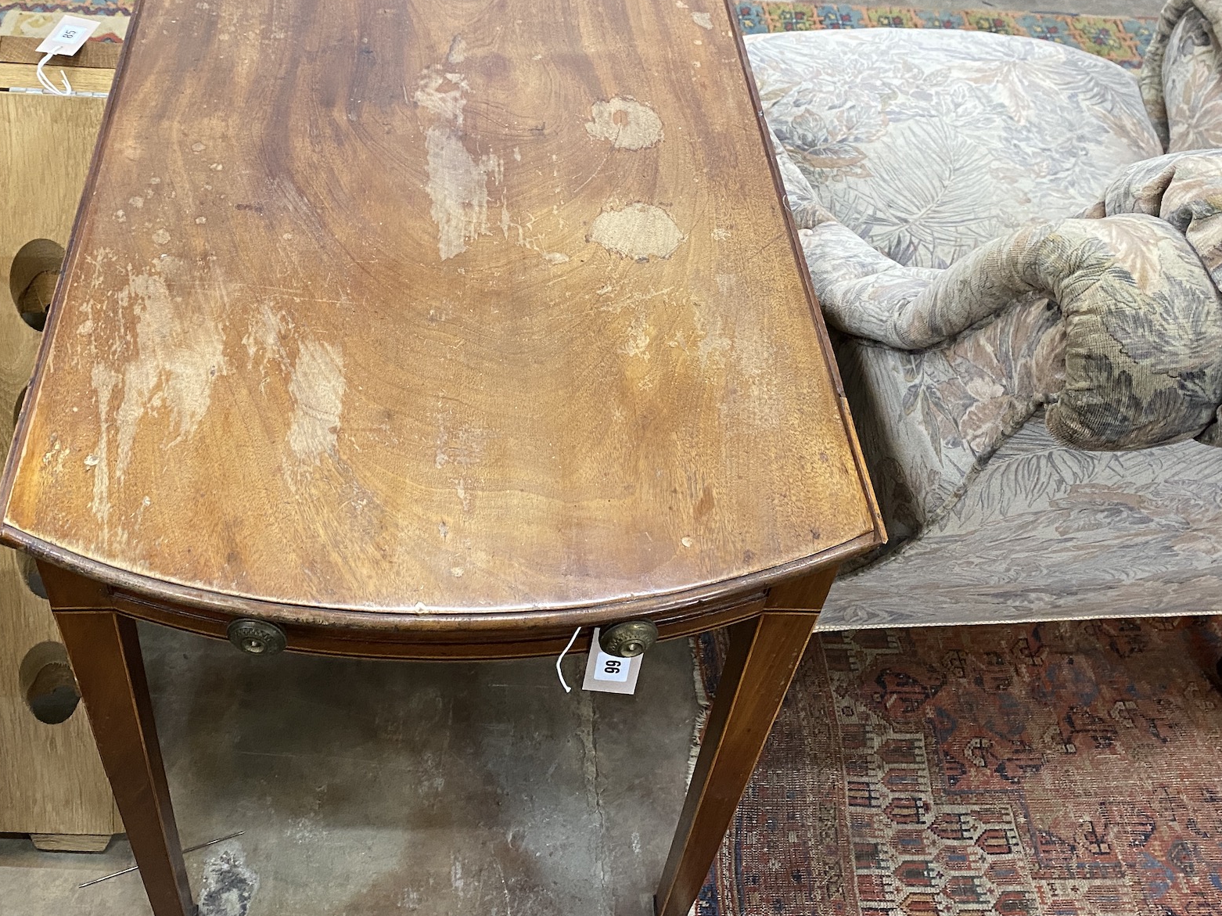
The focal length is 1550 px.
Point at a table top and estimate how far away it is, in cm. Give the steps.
Pixel: (434, 286)
Edges: (70, 252), (819, 328)
Apparent size = √((819 − 70)² + (328 − 252)²) = 753 px
Real size ≈ 52.0 cm
Distance = focal length × real size ÷ apparent size = 1550 × 52.0 ÷ 753 = 107.0 cm
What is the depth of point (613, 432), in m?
1.01
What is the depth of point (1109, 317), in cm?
93.0
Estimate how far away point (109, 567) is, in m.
0.92
